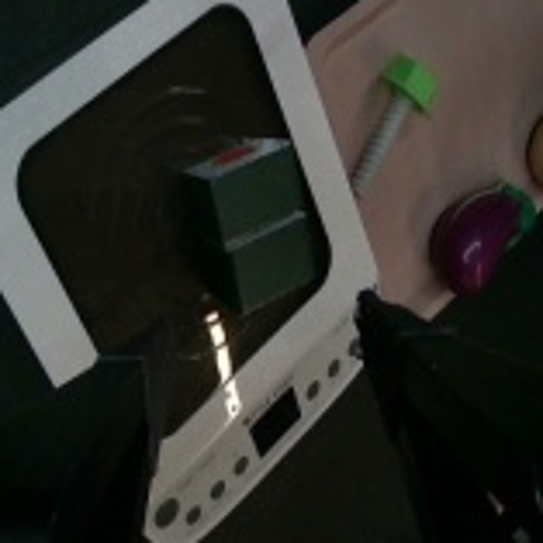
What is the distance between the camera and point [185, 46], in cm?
The depth is 22.9 cm.
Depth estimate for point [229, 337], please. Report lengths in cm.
Around 25.6 cm.
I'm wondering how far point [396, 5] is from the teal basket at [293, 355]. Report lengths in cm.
I don't see a teal basket.
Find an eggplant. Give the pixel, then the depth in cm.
[482, 236], 31.1 cm
